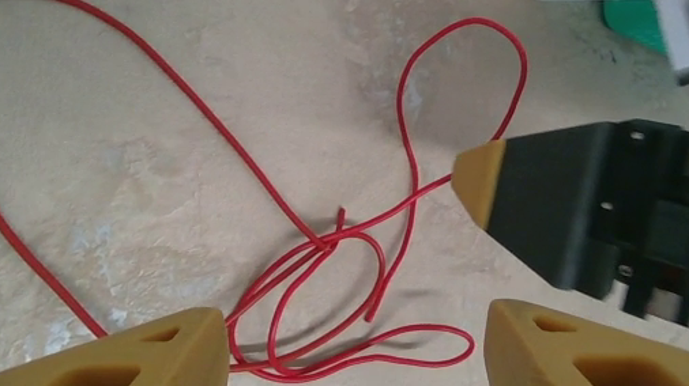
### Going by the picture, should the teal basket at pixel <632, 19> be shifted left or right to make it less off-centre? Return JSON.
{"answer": "left"}

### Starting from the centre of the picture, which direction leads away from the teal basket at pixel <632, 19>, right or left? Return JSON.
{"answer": "left"}

